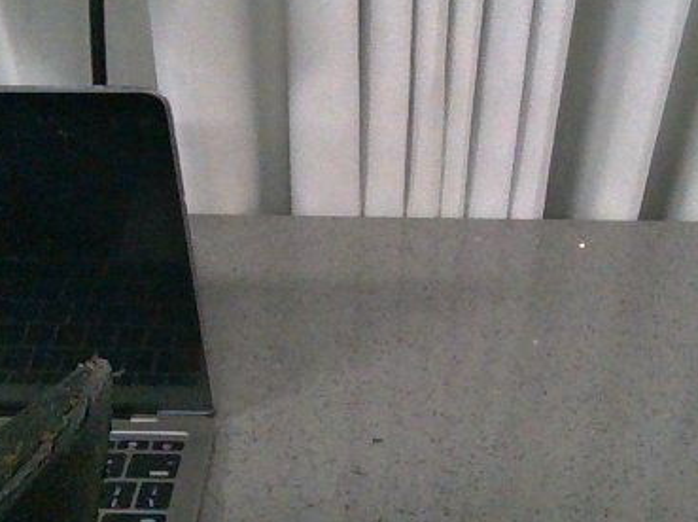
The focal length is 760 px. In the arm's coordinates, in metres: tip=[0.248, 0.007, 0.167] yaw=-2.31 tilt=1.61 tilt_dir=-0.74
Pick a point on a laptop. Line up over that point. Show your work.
Laptop: pixel (19, 250)
Going straight down, the gripper lands: below the image
Gap right in the image ≈ -0.168 m
Gap up in the image ≈ 0.231 m
Image right, in the arm's axes = (cos(yaw), sin(yaw)) = (cos(-2.31), sin(-2.31)) = (-0.674, -0.739)
Image up, in the arm's axes = (-sin(yaw), cos(yaw)) = (0.739, -0.674)
Move = gap right × image right + gap up × image up = -0.168 × (-0.674, -0.739) + 0.231 × (0.739, -0.674) = (0.284, -0.032) m
Goal = tip + move = (0.248, 0.007) + (0.284, -0.032) = (0.532, -0.025) m
Length of the move = √(0.284² + (-0.032)²) = 0.286 m
Lined up to begin with (within 0.02 m)? 0.286 ≥ 0.02, so no
